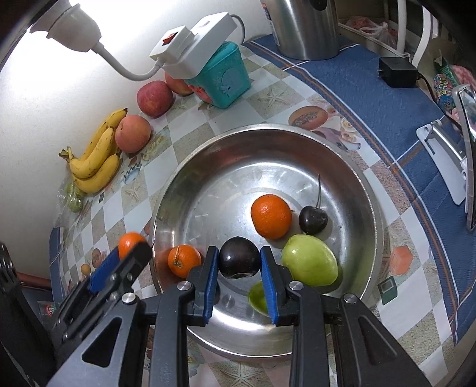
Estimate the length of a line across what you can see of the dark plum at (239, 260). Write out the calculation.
Real size ≈ 2.7 cm
Edges: (239, 236), (239, 278)
Size in pixels = 278 - 236 = 42 px
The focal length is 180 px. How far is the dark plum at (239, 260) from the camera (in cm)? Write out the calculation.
Depth = focal length × real size / size in pixels = 180 × 2.7 / 42 = 11.6 cm
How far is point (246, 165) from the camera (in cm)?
20.5
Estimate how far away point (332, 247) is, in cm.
15.1
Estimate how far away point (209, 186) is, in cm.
21.4
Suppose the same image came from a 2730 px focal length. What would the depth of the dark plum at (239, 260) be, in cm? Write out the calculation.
Depth = focal length × real size / size in pixels = 2730 × 2.7 / 42 = 175.5 cm
